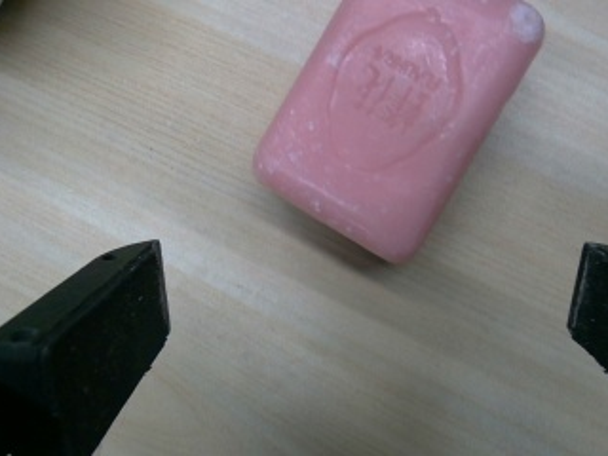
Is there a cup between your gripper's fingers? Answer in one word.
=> No
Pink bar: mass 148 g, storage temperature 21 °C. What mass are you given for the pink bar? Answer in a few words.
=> 148 g
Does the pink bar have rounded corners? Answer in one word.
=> Yes
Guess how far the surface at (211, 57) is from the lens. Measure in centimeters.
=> 14.5 centimetres, roughly.
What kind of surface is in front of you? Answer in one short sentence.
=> It is a pale surface with a wood grain.
